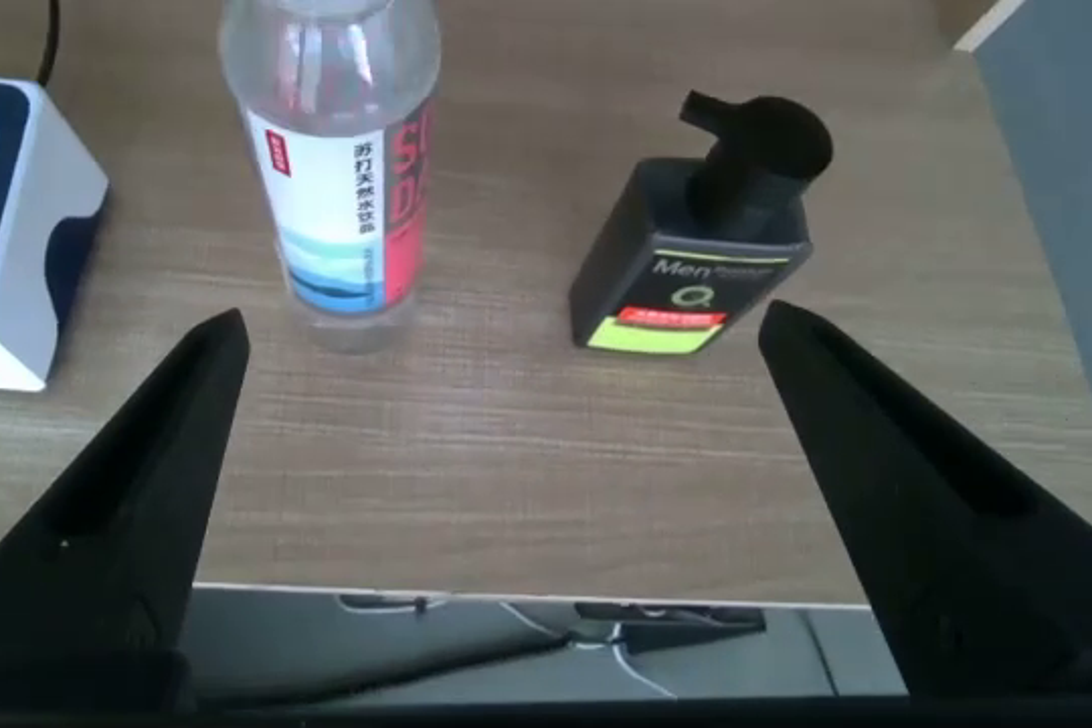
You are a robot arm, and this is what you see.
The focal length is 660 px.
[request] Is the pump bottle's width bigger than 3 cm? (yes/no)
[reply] yes
